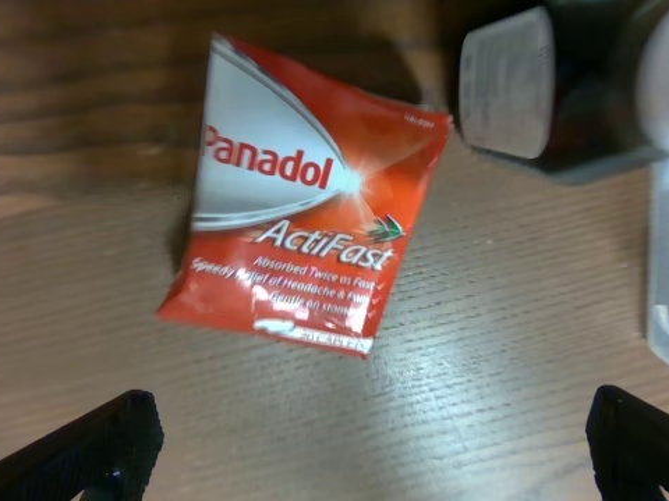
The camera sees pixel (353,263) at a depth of 14.2 centimetres.
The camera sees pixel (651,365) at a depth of 20.9 centimetres.
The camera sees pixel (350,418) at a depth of 20.1 centimetres.
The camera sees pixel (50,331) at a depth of 17.8 centimetres.
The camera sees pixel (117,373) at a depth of 18.5 centimetres.
